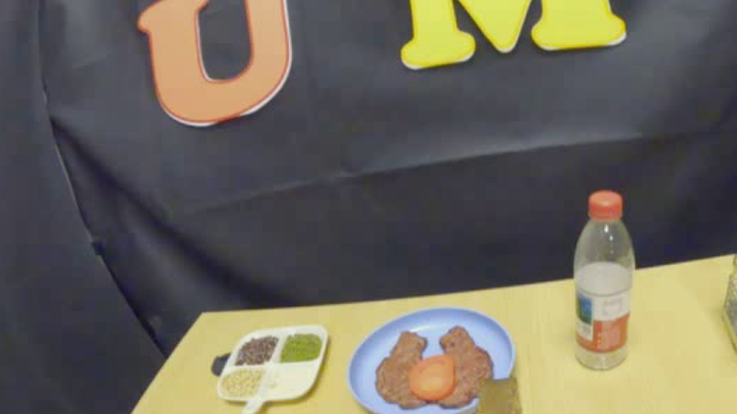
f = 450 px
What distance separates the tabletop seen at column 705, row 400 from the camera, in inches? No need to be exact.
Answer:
13 in.
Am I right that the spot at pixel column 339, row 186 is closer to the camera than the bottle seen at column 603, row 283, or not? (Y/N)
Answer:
N.
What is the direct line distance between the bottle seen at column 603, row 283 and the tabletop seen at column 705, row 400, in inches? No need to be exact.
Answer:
8 in.
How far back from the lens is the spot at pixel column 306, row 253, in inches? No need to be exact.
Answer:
33 in.
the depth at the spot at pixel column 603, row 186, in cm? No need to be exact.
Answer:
68 cm.
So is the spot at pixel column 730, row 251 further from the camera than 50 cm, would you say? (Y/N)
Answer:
Y.
